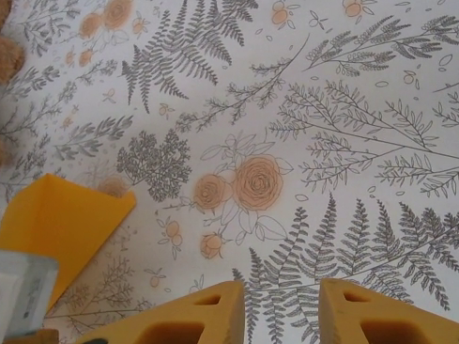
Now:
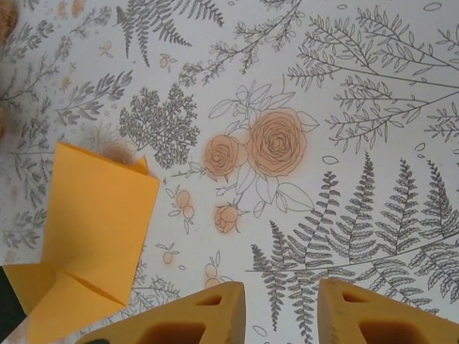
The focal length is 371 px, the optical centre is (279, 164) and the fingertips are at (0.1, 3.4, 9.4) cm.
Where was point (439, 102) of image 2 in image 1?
[386, 155]
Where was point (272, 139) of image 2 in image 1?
[254, 179]
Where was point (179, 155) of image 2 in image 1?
[172, 190]
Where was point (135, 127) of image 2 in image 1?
[132, 164]
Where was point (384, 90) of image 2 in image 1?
[345, 144]
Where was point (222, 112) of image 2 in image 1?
[213, 155]
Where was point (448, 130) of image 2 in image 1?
[392, 176]
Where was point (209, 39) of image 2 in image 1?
[204, 95]
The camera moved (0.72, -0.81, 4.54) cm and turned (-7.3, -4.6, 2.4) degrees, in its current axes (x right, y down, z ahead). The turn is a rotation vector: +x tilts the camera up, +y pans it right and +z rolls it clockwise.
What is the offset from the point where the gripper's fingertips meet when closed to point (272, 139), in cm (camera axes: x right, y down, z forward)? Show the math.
Match in image 1: (254, 179)
Lens distortion: small
With the camera's turn undone = (254, 179) rotated by (7.3, 4.6, -2.4) degrees = (283, 132)
Disparity in x = 283 - 272 = 11 px
Pixels from centre = 283 - 279 = 4 px
Depth = (focal length · move right - pixels from centre · move ahead) / disparity = (371 · 0.72 - 4 · 4.54) / 11 = (267.12 - 18.16) / 11 = 248.96 / 11 = 22.6 cm
Right of the camera = (x - centre x) · depth / focal length = (272 - 279) · 22.6 / 371 = -0.4 cm
Down from the camera = (y - centre y) · depth / focal length = (139 - 164) · 22.6 / 371 = -1.5 cm
Offset = (right, down, depth) - fingertips = (-0.4, -1.5, 22.6) - (0.1, 3.4, 9.4) = (-0.5, -4.9, 13.2) cm
Between the fingers? no
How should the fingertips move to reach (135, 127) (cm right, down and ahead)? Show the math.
Match in image 1: (132, 164)
Lens distortion: small
With the camera's turn undone = (132, 164) rotated by (7.3, 4.6, -2.4) degrees = (164, 123)
Disparity in x = 164 - 135 = 29 px
Pixels from centre = 164 - 279 = -115 px
Depth = (focal length · move right - pixels from centre · move ahead) / disparity = (371 · 0.72 - (-115) · 4.54) / 29 = (267.12 - (-522.1)) / 29 = 789.22 / 29 = 27.2 cm
Right of the camera = (x - centre x) · depth / focal length = (135 - 279) · 27.2 / 371 = -10.6 cm
Down from the camera = (y - centre y) · depth / focal length = (127 - 164) · 27.2 / 371 = -2.7 cm
Offset = (right, down, depth) - fingertips = (-10.6, -2.7, 27.2) - (0.1, 3.4, 9.4) = (-10.7, -6.1, 17.8) cm
Between the fingers? no
